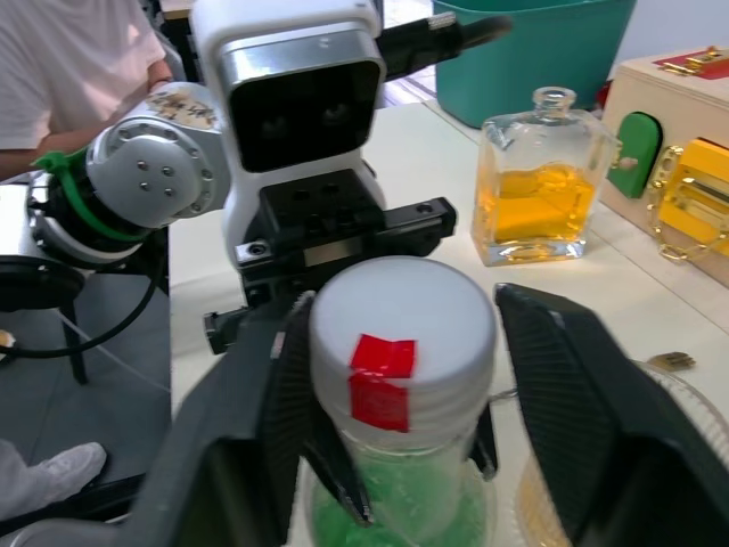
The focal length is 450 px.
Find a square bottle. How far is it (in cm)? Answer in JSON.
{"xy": [539, 182], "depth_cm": 34.9}
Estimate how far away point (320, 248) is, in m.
0.133
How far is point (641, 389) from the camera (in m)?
0.062
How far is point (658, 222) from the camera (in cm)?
38.9
